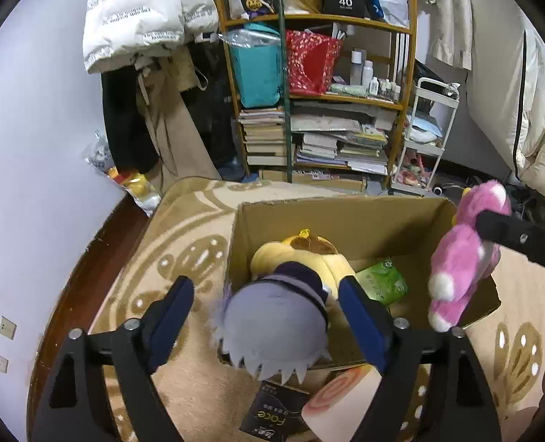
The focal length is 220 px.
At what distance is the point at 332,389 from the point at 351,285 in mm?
135

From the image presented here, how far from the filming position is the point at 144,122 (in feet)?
2.22

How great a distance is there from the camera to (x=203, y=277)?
0.28m

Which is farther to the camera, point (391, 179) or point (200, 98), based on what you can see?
point (391, 179)

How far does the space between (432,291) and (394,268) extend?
0.465ft

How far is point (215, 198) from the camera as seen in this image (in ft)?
1.31

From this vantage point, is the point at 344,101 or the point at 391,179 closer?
the point at 344,101

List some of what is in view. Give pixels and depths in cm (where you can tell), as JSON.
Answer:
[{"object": "dark purple cap", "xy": [302, 275]}, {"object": "open brown cardboard box", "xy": [341, 219], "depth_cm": 21.8}]

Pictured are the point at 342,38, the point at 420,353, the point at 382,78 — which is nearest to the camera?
the point at 420,353

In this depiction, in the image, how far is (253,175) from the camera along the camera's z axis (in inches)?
42.60

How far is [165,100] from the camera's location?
0.68m

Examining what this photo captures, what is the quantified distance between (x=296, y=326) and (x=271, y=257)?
0.11m

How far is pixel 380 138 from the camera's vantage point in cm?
81.8

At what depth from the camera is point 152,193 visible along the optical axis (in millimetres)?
896

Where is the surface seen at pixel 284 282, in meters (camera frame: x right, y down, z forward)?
(0.008, 0.039, 0.136)

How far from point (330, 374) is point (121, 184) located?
39.37 inches

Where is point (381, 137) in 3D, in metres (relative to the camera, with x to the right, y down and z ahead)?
(0.475, -0.358, 0.819)

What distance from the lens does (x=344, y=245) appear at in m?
0.25
